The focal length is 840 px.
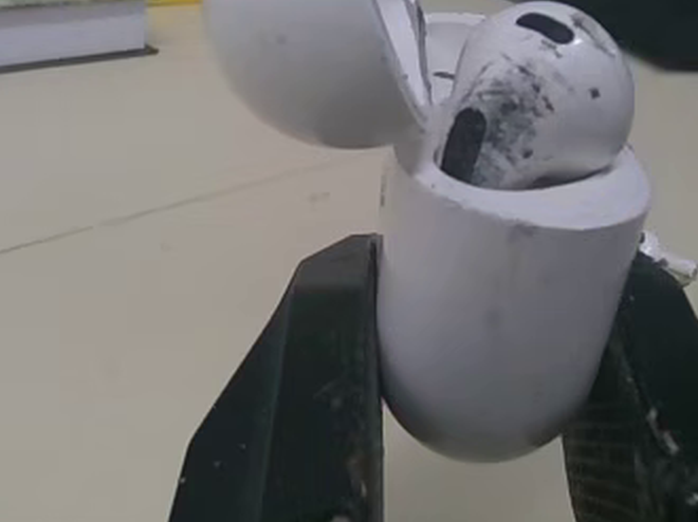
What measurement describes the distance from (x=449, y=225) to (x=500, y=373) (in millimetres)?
13

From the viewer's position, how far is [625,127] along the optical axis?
6.4 cm

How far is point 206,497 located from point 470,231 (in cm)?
2.7

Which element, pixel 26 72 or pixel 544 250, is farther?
pixel 26 72

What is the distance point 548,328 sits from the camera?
0.065 m

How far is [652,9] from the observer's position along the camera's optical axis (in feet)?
0.321

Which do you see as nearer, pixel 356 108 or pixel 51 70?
pixel 356 108

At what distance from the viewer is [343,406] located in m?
0.064

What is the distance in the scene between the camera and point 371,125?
64 mm

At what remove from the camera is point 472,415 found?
7.0 centimetres

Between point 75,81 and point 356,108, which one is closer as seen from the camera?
point 356,108

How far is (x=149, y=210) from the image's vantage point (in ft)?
1.026

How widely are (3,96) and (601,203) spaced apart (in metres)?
0.376

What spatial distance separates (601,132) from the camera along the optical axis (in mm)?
62

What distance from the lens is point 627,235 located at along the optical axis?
0.063 m

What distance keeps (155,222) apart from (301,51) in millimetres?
255

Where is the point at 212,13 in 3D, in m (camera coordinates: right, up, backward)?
(-0.010, 0.019, -0.064)

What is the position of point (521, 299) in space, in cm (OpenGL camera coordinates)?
(1.3, -0.3, -6.3)

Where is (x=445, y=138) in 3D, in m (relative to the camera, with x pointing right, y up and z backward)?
(0.007, 0.009, -0.063)
